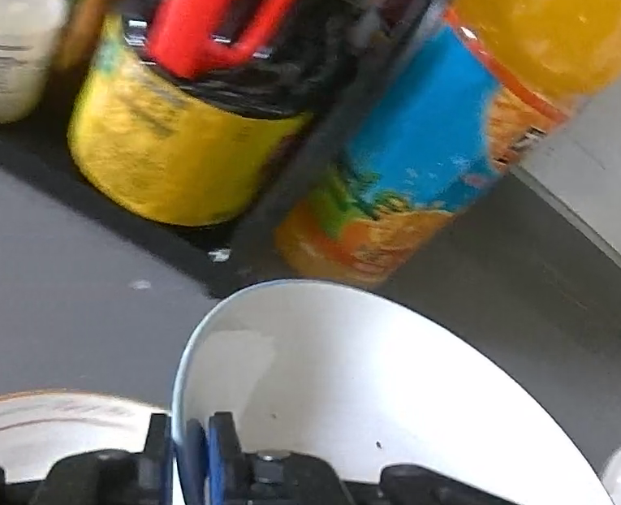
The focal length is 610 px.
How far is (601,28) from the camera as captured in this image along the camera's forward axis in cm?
20.7

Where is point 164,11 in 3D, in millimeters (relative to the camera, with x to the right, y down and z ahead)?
(-54, -96, 219)

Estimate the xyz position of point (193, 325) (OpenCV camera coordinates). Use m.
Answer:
(-0.058, 0.036, 0.295)

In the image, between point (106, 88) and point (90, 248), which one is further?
point (90, 248)

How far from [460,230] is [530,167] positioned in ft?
0.273

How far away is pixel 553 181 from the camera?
1.544 feet

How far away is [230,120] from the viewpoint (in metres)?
0.240

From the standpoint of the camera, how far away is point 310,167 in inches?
9.46

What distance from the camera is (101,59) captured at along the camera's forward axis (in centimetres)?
24.8

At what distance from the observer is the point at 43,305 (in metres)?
0.257

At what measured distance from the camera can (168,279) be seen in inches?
11.84

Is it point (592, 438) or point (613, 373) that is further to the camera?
point (613, 373)

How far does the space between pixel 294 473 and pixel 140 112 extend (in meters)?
0.190

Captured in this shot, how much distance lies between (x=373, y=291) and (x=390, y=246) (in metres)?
0.069

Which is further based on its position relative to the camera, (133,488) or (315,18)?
(315,18)

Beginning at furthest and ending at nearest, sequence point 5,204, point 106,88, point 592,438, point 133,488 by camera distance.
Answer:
point 592,438, point 5,204, point 106,88, point 133,488

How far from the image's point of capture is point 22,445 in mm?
204

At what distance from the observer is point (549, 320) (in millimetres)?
467

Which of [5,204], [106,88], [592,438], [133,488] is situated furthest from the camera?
[592,438]

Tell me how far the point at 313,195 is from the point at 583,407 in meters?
0.294

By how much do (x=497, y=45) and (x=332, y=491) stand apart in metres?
0.197

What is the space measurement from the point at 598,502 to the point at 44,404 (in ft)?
0.687

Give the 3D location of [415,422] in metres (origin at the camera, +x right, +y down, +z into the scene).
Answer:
(0.041, 0.063, 0.219)
